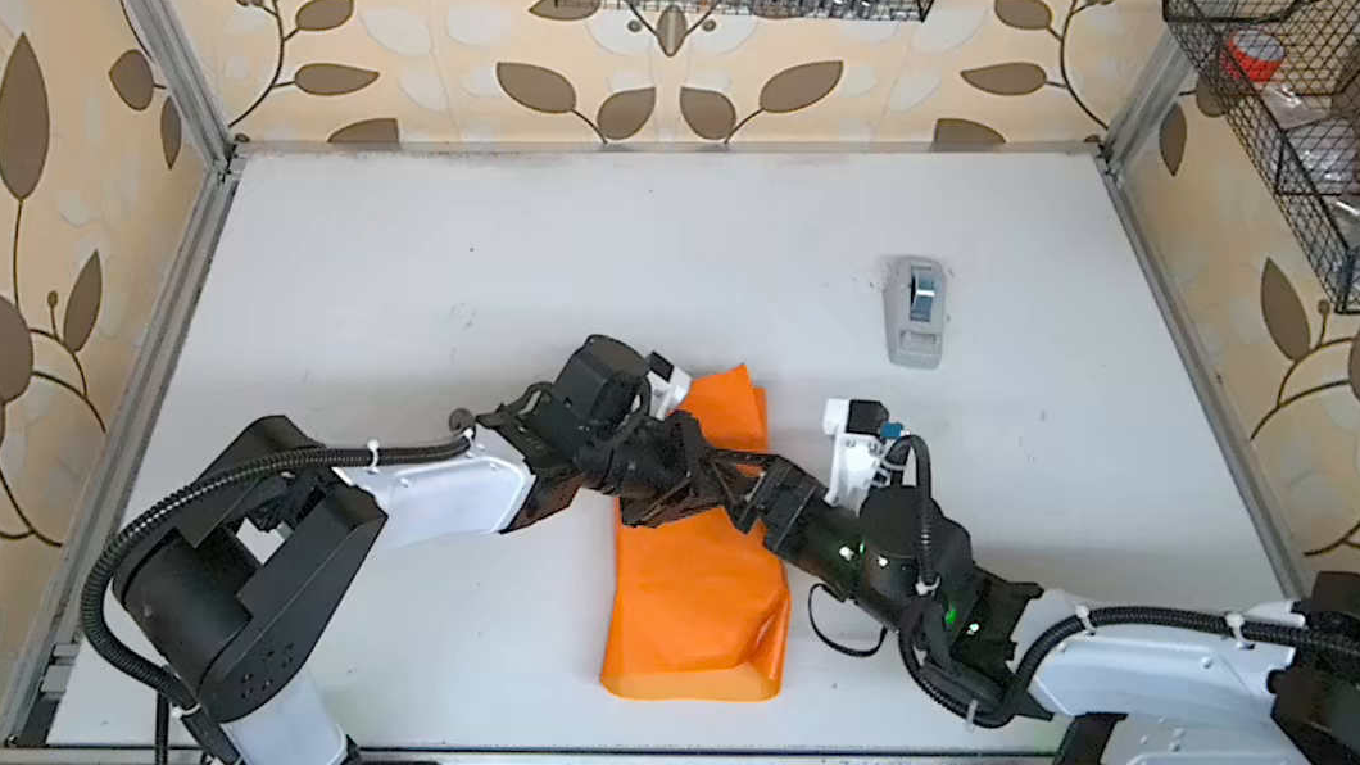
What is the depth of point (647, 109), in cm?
122.0
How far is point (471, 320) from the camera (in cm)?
106.5
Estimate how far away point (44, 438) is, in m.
0.895
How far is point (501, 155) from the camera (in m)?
1.224
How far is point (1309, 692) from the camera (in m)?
0.446
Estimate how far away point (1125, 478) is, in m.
0.942
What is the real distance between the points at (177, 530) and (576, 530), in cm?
45.8
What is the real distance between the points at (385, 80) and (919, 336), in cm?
70.4
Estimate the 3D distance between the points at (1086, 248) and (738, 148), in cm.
44.0
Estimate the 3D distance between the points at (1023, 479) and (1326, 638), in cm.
47.1
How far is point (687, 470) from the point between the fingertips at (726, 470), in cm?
7.7
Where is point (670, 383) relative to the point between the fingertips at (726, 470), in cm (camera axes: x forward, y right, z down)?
3.4, -4.7, -7.1
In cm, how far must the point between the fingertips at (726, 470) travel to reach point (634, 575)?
12.0
